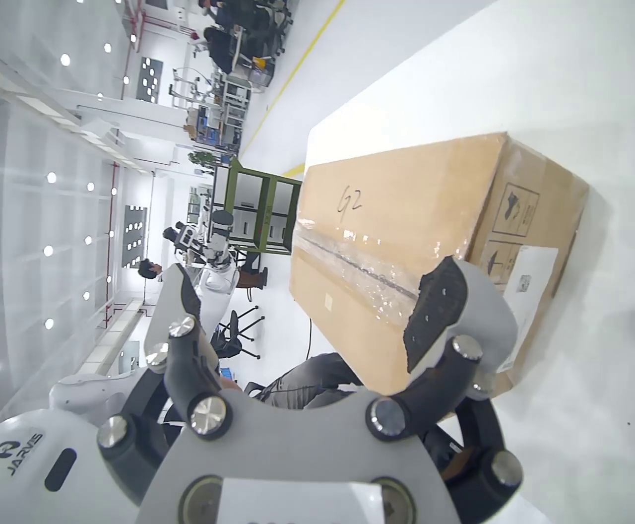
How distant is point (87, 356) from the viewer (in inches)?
189.14

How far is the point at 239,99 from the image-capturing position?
4833 mm

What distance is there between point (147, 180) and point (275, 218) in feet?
18.449

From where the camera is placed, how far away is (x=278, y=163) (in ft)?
10.377

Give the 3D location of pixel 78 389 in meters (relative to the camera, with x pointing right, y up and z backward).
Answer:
(-0.505, -0.298, -0.458)

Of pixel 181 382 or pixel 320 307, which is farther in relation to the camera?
pixel 320 307

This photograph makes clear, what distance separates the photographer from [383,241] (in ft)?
0.752

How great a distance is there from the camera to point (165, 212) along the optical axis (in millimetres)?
5879

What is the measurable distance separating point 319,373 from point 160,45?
24.628 ft

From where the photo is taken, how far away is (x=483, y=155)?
15.3 cm

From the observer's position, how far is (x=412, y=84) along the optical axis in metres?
0.427

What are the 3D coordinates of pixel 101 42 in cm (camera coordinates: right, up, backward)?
(-448.8, 440.6, -439.7)

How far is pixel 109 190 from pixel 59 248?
7.004ft

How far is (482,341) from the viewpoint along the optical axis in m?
0.070

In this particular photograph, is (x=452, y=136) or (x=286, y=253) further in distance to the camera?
(x=286, y=253)

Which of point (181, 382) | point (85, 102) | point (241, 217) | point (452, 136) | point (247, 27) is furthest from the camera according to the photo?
point (85, 102)

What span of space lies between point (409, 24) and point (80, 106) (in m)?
6.130

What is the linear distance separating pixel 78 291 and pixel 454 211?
709.9cm

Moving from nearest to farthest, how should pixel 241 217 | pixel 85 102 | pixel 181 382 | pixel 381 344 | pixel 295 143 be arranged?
pixel 181 382 < pixel 381 344 < pixel 241 217 < pixel 295 143 < pixel 85 102

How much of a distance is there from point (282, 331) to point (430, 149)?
106.19 inches

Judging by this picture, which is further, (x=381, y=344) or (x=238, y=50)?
(x=238, y=50)

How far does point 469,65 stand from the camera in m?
0.324

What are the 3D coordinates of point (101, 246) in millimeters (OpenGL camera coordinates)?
(-5282, 113, -5607)
